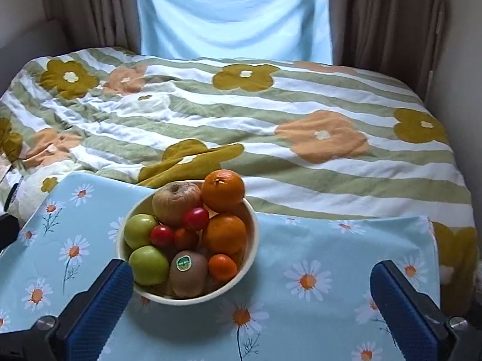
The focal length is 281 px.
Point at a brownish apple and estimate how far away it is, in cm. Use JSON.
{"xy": [176, 202], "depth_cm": 35.9}
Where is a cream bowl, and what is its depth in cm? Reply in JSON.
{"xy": [207, 292], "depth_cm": 32.7}
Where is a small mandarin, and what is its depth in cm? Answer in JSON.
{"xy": [223, 266], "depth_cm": 32.6}
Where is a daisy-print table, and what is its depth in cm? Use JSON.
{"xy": [318, 329], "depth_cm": 30.0}
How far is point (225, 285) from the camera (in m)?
0.330
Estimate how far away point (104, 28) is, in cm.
130.2
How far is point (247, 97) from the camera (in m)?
1.005
